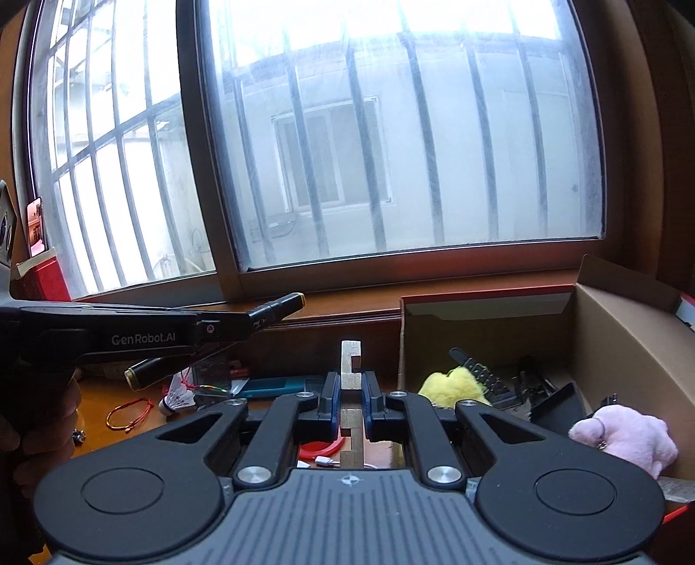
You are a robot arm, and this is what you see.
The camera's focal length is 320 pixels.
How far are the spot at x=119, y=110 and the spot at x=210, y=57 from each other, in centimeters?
36.9 centimeters
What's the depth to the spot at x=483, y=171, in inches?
21.8 inches
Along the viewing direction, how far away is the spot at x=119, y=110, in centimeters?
54.5 centimeters
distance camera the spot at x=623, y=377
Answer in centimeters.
23.3 centimeters
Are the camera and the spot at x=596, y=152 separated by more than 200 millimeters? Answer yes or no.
yes
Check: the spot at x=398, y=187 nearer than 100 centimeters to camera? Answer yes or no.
yes
